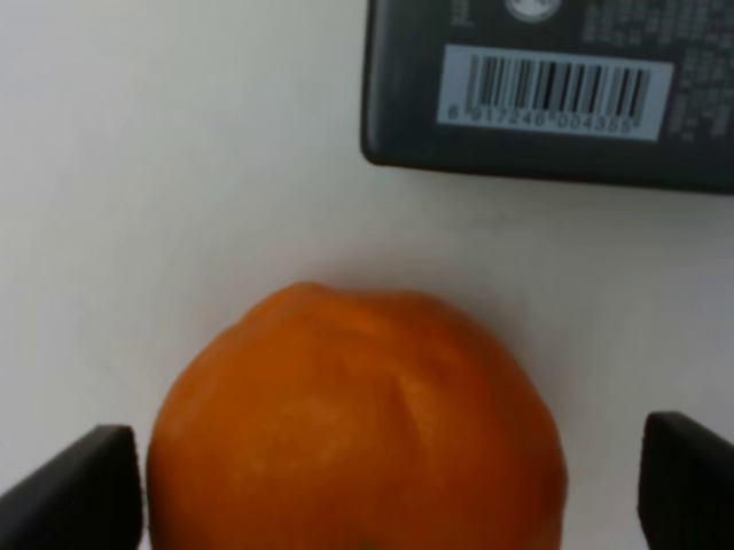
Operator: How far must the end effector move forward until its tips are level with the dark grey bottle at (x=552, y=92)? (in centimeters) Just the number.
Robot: 2.4
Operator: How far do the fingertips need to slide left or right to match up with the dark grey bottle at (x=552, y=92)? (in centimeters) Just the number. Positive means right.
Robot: 2.7
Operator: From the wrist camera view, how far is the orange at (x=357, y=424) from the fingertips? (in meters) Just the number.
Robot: 0.016
